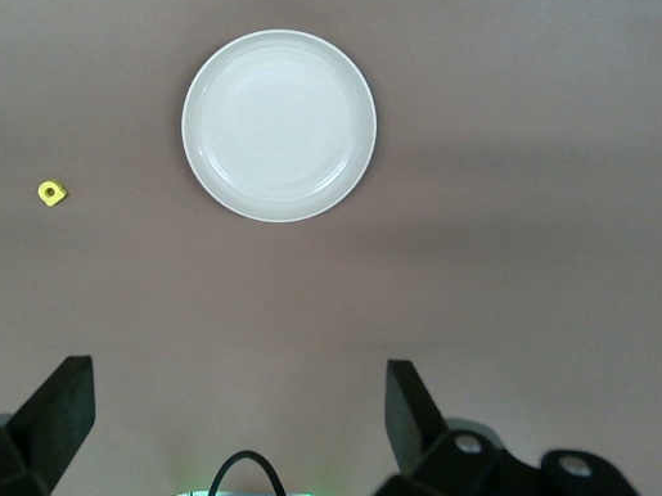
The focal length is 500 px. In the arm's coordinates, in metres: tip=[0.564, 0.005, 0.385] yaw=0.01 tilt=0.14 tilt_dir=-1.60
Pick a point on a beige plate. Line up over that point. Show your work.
Beige plate: pixel (279, 126)
Where the gripper would land: (264, 153)
Gap right in the picture ~ 0.016 m
Gap up in the picture ~ 0.029 m
Picture right, in the arm's axes = (cos(yaw), sin(yaw)) = (cos(0.01), sin(0.01)) = (1.000, 0.010)
Picture up, in the arm's axes = (-sin(yaw), cos(yaw)) = (-0.010, 1.000)
Move = gap right * picture right + gap up * picture up = 0.016 * (1.000, 0.010) + 0.029 * (-0.010, 1.000) = (0.016, 0.029) m
Goal = tip + move = (0.564, 0.005) + (0.016, 0.029) = (0.580, 0.034) m
Length of the move = sqrt(0.016**2 + 0.029**2) = 0.033 m
Lined up before moving (within 0.02 m)? 0.033 >= 0.02, so no
